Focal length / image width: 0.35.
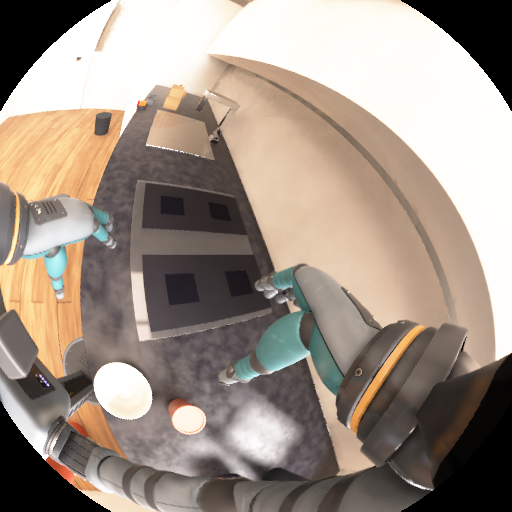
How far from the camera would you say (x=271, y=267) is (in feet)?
2.706

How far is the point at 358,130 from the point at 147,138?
3.439 ft

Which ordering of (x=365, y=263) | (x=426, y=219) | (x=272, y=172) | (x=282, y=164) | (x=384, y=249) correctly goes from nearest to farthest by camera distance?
(x=426, y=219)
(x=384, y=249)
(x=365, y=263)
(x=282, y=164)
(x=272, y=172)

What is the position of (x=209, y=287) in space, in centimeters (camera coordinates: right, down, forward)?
(-15.6, 10.5, 57.3)

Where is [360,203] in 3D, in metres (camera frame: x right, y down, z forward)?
(0.351, -0.176, 0.506)

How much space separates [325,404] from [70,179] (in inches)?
109.30

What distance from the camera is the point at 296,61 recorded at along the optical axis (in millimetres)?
221

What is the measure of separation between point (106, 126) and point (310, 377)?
11.290ft

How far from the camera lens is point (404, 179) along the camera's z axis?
24.6cm

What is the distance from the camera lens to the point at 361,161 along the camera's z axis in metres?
0.483

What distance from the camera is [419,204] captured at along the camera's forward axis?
0.245 m

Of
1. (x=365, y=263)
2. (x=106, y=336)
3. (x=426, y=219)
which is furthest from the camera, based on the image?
(x=365, y=263)

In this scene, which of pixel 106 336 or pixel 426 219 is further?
pixel 106 336

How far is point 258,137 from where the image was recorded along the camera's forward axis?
900 millimetres

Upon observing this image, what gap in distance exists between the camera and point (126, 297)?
1.327 feet

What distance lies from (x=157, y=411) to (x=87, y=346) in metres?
0.254

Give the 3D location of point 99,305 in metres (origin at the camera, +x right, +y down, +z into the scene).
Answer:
(-0.433, 0.137, 0.341)

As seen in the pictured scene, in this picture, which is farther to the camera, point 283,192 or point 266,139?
point 266,139

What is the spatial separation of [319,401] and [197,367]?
604 mm

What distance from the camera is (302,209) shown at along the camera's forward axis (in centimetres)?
69.5

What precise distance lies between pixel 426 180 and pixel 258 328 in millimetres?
646

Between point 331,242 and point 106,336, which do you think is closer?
point 106,336

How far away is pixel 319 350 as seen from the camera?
0.072 meters
